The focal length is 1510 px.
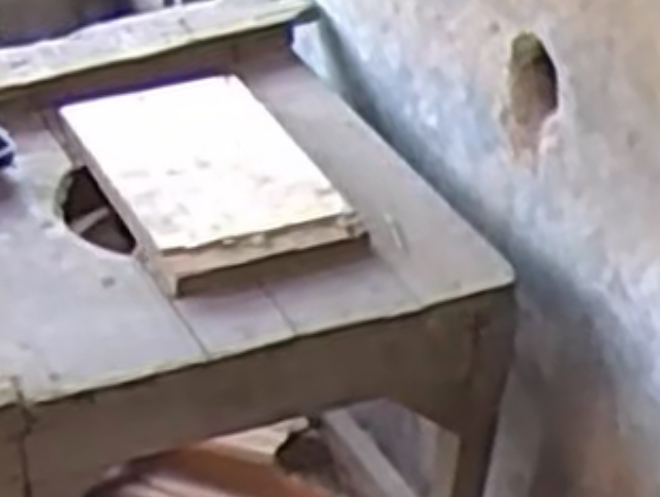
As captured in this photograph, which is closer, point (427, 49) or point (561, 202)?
point (561, 202)

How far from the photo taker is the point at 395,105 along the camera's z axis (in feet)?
4.30

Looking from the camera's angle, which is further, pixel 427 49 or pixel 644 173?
pixel 427 49

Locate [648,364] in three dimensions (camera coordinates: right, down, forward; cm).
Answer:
(22.8, 8.3, 107.9)

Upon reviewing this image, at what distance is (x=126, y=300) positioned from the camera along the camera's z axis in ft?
3.53

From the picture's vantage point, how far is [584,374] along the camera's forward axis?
1.15 metres

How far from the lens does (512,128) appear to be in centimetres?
115.7

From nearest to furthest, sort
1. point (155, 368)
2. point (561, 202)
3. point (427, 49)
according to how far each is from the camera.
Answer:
1. point (155, 368)
2. point (561, 202)
3. point (427, 49)

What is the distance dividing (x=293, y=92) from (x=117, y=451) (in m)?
0.41

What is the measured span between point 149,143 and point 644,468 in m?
0.46

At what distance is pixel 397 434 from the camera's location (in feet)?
4.69

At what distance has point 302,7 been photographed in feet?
4.49

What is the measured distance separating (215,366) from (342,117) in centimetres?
31.9

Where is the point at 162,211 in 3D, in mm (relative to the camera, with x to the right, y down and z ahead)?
(-123, -27, 1113)

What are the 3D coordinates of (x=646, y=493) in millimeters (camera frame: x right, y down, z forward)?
(238, 184, 1129)

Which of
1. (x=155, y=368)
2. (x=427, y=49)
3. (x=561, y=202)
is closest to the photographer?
(x=155, y=368)

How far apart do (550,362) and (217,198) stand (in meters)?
0.29

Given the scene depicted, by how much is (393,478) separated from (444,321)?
41.5 cm

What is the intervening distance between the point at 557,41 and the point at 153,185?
1.048 feet

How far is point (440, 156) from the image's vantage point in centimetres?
126.4

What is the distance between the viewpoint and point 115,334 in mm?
1040

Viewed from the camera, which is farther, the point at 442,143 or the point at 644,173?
the point at 442,143

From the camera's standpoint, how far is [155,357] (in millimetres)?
1017
